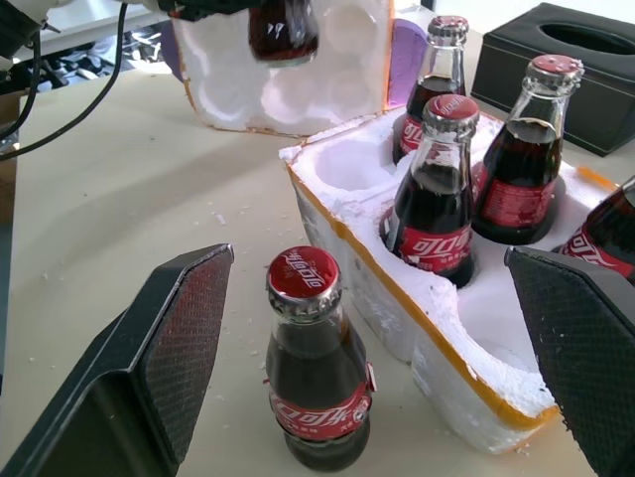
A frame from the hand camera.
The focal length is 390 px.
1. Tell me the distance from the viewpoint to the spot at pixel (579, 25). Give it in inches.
19.0in
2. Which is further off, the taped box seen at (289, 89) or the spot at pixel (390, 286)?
the taped box seen at (289, 89)
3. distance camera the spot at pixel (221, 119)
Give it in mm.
508mm
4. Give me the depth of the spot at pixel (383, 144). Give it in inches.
13.0in
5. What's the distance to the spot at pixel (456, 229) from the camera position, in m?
0.224m
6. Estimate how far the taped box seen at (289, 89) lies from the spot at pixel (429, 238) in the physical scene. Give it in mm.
311mm
